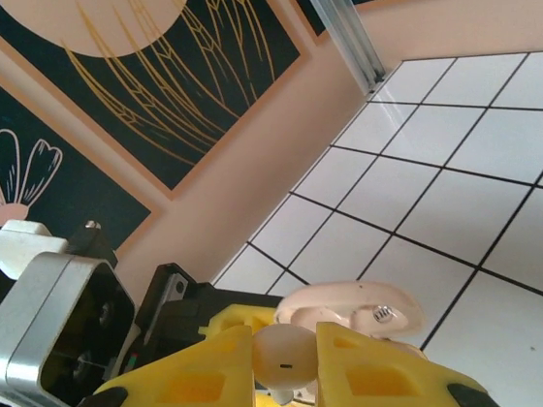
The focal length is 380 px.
camera to the point at (536, 347) distance pls
(A) 2287 mm
(B) 277 mm
(C) 559 mm
(D) 1131 mm
(B) 277 mm
camera to the point at (111, 68) distance pls
(A) 136 mm
(B) 71 mm
(C) 500 mm
(D) 261 mm
(C) 500 mm
camera to the point at (6, 157) distance pls
(A) 463 mm
(B) 268 mm
(C) 1379 mm
(D) 799 mm
(A) 463 mm
